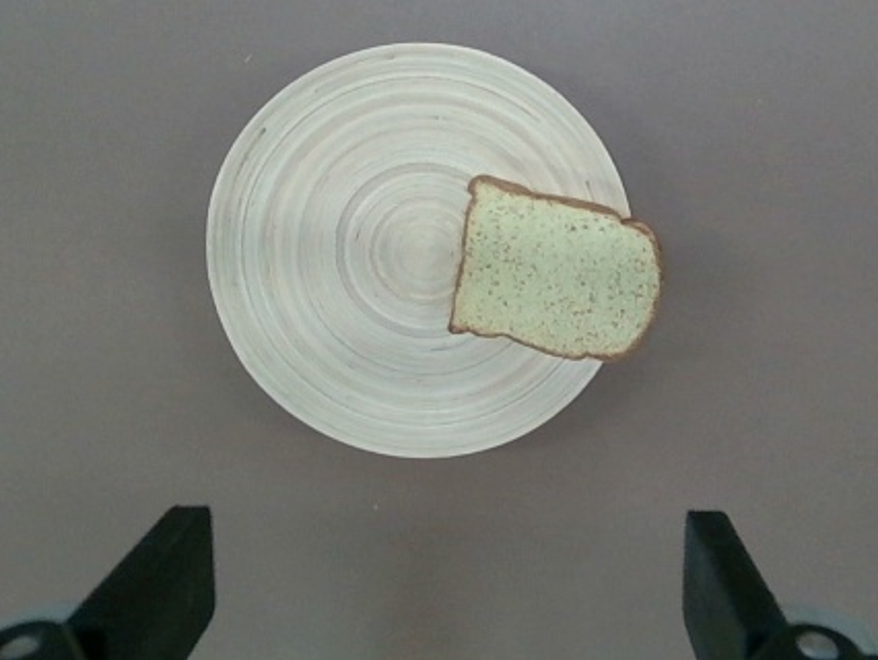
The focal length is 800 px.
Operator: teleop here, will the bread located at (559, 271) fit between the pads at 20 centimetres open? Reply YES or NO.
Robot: YES.
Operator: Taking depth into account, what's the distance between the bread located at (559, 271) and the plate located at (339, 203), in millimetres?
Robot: 166
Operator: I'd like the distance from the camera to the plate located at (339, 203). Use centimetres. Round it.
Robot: 58
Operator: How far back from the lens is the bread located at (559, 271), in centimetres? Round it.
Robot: 55
